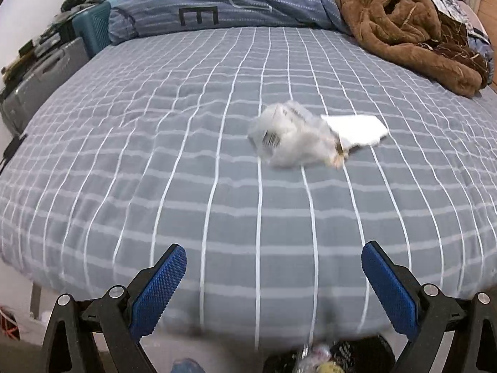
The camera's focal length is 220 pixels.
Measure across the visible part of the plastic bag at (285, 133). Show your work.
Actual span ≈ 10.6 cm
Edges: (248, 134), (333, 133)
Span in pixels = √((333 - 248)² + (134 - 133)²) = 85 px
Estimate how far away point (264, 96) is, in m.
0.329
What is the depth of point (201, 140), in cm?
26.1
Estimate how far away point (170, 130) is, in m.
0.271
